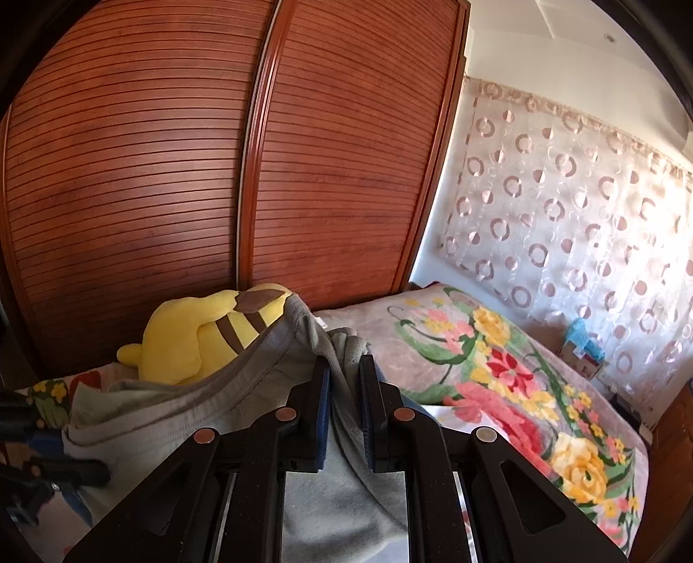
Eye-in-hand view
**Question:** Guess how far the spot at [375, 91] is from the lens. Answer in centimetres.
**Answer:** 61.5

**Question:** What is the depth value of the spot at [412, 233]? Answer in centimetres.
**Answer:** 105.7

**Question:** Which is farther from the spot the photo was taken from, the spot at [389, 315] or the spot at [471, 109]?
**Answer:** spot at [471, 109]

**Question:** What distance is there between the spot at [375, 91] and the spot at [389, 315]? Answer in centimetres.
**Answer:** 70.8

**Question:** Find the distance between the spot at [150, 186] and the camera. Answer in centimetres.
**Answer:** 43.9

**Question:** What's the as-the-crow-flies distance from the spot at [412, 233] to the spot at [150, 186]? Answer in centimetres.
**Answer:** 92.5

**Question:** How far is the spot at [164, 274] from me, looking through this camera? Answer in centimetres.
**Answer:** 55.8

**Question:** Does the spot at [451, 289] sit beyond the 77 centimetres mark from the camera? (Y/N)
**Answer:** Y

